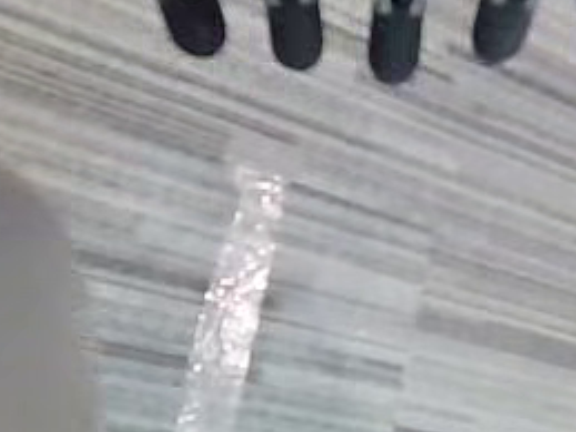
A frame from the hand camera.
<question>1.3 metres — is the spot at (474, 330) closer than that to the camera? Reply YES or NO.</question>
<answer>YES</answer>
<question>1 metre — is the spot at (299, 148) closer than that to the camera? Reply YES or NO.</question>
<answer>YES</answer>
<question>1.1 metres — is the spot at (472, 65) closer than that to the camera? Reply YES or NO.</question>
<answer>YES</answer>
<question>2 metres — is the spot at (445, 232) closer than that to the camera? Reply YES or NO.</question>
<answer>YES</answer>
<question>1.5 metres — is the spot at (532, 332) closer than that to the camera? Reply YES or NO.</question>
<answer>YES</answer>
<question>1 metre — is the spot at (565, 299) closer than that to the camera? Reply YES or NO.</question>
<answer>YES</answer>
